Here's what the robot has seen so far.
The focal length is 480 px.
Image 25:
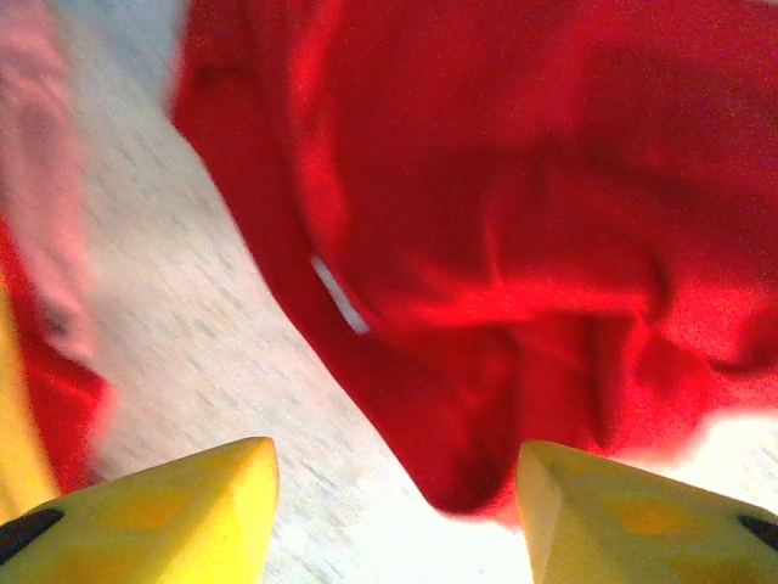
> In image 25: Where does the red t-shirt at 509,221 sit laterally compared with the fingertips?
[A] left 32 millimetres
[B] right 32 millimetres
[B] right 32 millimetres
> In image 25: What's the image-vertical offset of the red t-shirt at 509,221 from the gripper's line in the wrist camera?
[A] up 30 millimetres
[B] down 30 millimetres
[A] up 30 millimetres
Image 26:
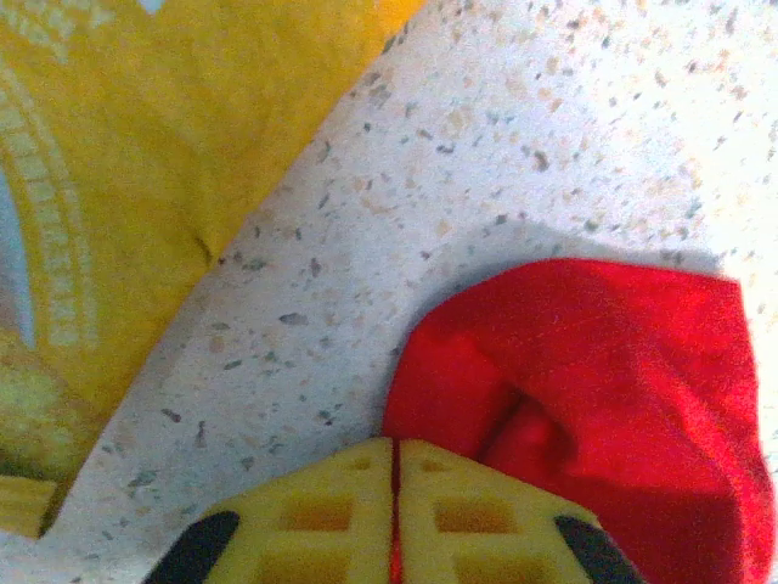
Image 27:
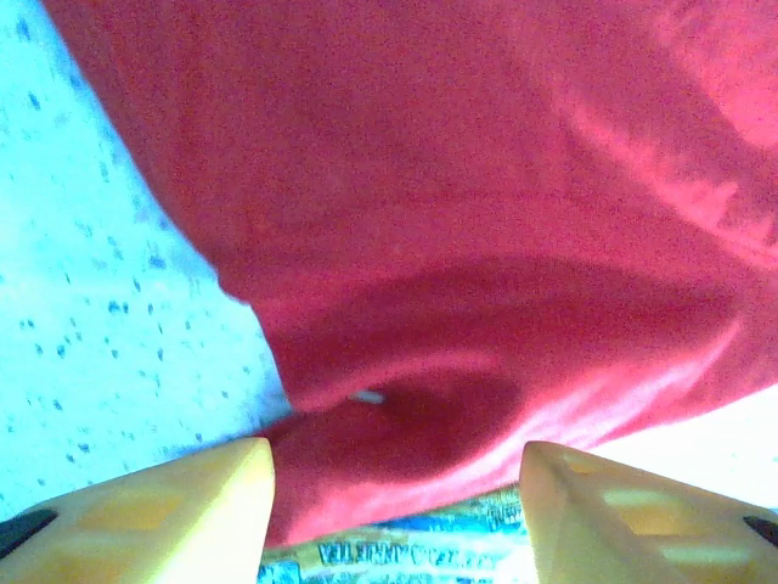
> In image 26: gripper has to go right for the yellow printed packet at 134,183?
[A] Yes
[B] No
[B] No
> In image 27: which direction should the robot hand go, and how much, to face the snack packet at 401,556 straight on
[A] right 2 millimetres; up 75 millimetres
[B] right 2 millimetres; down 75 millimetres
[B] right 2 millimetres; down 75 millimetres
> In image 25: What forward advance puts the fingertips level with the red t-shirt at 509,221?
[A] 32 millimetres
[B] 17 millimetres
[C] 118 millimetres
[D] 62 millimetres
[D] 62 millimetres
